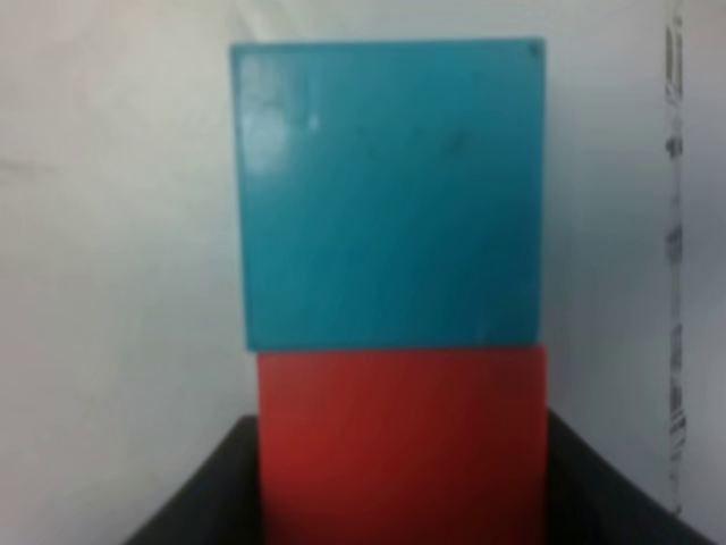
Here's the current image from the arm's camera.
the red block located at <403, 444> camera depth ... 102 mm
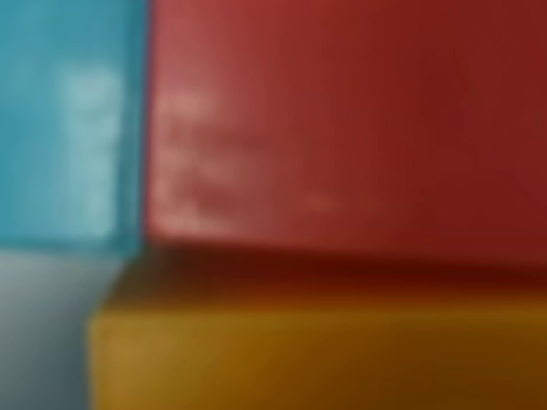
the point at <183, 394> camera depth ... 87 mm
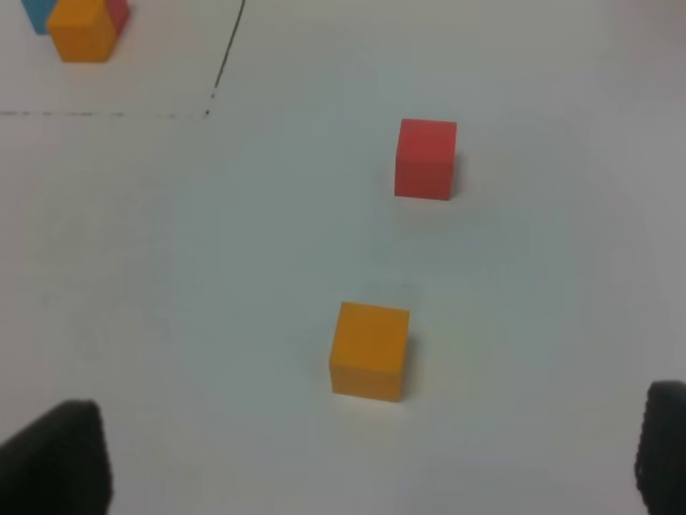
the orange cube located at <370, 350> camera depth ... 356 mm
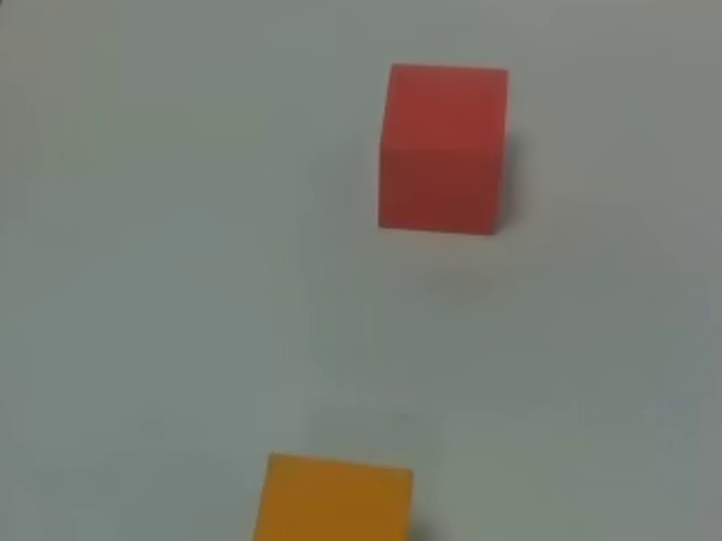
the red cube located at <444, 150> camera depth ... 451 mm
